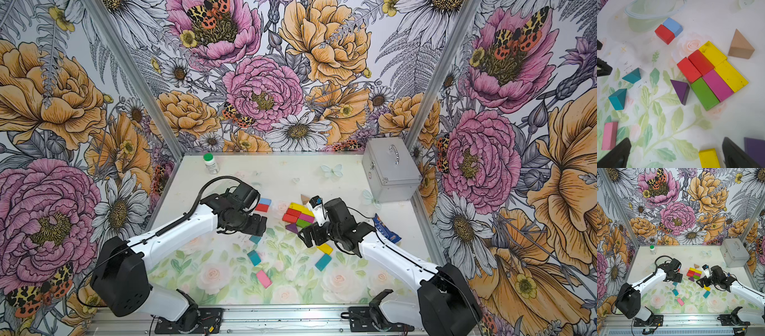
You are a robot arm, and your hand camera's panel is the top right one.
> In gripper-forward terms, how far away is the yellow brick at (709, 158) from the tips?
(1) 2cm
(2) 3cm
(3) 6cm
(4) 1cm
2
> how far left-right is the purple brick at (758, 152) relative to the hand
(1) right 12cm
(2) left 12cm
1
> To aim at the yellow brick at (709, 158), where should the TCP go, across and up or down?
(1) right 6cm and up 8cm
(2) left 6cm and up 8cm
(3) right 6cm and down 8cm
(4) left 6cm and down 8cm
3
